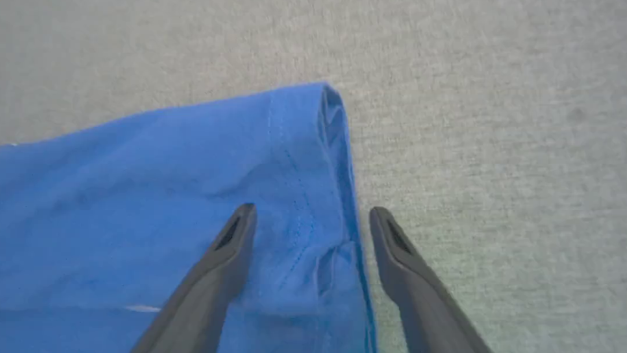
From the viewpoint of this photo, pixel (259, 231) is 11.0 cm away.
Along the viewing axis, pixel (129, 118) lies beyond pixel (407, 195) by 2.2 cm.
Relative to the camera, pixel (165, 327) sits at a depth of 5.9 cm.
